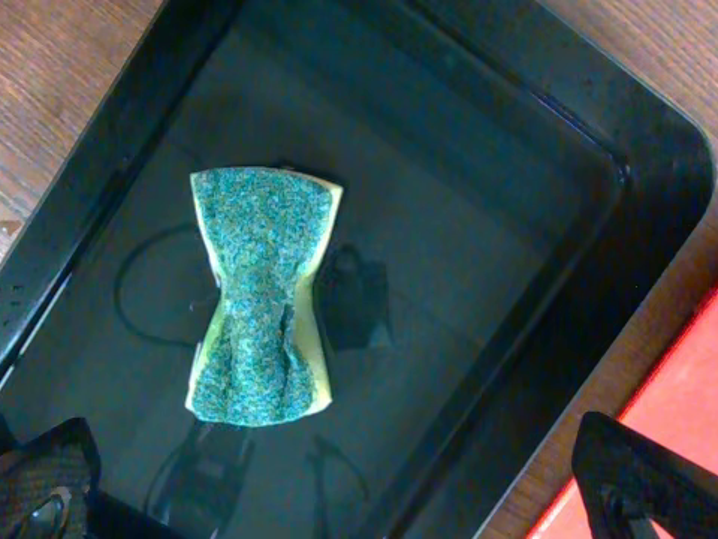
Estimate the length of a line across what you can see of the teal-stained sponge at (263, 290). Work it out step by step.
Real span ≈ 9.2 cm
Opposite edges: (260, 426), (267, 168)
Span in the image = sqrt((267 - 260)^2 + (426 - 168)^2) = 258 px
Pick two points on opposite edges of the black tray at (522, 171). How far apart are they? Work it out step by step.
Real span ≈ 18.8 cm
Opposite edges: (62, 173), (524, 464)
Span in the image = sqrt((524 - 62)^2 + (464 - 173)^2) = 546 px
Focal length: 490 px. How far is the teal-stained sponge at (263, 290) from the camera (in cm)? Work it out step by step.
Distance = focal length * real span / span in the image = 490 * 9.2 / 258 = 17.5 cm
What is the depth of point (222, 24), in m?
0.183
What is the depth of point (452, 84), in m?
0.196
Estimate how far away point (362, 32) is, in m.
0.191
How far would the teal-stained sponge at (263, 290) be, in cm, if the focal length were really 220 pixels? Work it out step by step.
Distance = focal length * real span / span in the image = 220 * 9.2 / 258 = 7.8 cm
